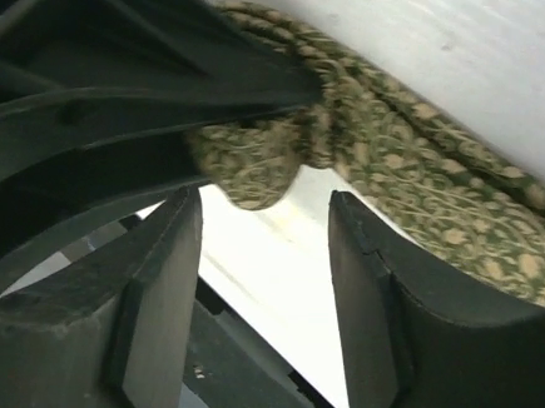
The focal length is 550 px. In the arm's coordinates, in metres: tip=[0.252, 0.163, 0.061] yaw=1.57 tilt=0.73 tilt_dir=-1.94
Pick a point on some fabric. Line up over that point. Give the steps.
Fabric: at (479, 213)
Going straight down, the gripper lands at: (350, 129)
Error right in the image ≈ 0.046 m
Error up in the image ≈ -0.009 m
Image right, in the arm's axes = (cos(yaw), sin(yaw)) = (cos(1.57), sin(1.57)) = (0.001, 1.000)
Image up, in the arm's axes = (-sin(yaw), cos(yaw)) = (-1.000, 0.001)
Move = error right · image right + error up · image up = 0.046 · (0.001, 1.000) + (-0.009) · (-1.000, 0.001) = (0.009, 0.046) m
New position = tip + move = (0.252, 0.163) + (0.009, 0.046) = (0.261, 0.209) m
Length of the move = √(0.009² + 0.046²) = 0.047 m
Lined up already (within 0.02 m)? 0.047 ≥ 0.02, so no
